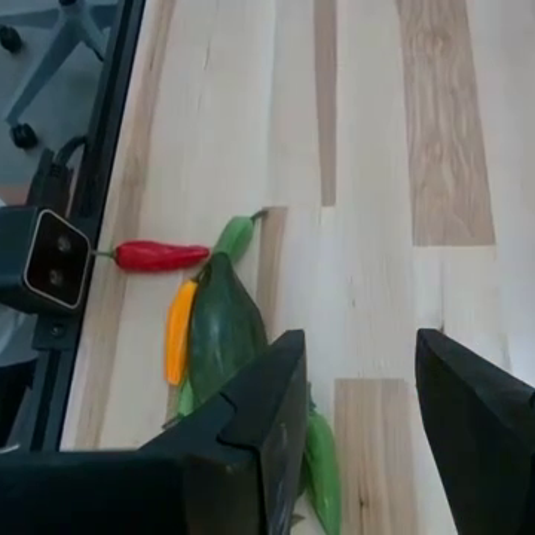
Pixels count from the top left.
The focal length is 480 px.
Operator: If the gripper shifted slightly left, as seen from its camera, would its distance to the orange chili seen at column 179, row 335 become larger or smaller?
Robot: smaller
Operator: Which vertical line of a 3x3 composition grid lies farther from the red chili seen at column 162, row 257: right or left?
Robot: right
